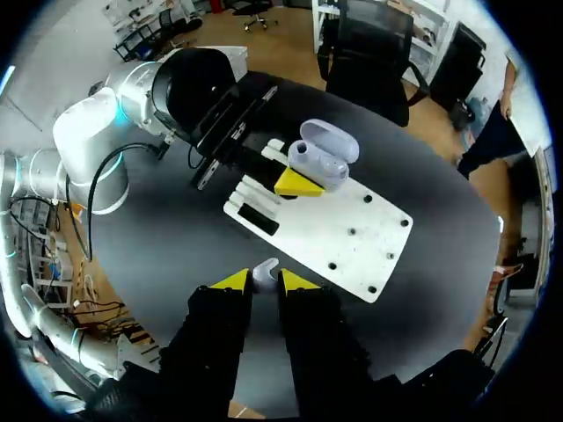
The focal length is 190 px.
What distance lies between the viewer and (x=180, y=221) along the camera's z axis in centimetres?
32.1

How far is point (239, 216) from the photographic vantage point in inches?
11.96

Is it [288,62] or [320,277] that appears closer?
[320,277]

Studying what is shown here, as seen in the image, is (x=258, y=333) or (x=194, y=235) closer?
(x=258, y=333)

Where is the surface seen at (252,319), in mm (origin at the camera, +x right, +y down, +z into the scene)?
(-32, 189, 264)

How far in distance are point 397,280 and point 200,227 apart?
356mm

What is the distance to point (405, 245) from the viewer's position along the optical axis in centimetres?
25.4

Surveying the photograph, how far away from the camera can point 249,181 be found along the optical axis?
1.029 feet

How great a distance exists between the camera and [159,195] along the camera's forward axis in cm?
34.4

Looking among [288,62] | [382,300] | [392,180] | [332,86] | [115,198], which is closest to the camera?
[115,198]

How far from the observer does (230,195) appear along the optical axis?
1.043 ft

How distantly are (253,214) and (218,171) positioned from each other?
0.122 meters

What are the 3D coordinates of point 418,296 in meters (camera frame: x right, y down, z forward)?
(0.264, 0.165, 0.225)

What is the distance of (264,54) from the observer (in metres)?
1.525

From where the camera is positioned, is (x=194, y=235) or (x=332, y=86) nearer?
(x=194, y=235)

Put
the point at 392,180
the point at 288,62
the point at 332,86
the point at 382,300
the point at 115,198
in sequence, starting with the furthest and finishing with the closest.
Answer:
the point at 288,62 → the point at 332,86 → the point at 392,180 → the point at 382,300 → the point at 115,198

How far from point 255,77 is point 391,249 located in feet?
1.587

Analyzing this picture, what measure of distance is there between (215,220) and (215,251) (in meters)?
0.055

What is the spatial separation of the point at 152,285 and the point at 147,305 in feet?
0.183

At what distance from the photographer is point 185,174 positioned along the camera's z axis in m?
0.346

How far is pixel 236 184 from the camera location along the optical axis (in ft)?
1.061

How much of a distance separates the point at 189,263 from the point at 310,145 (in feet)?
0.924

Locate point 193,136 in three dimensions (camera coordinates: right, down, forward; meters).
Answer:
(-0.068, -0.060, 0.147)
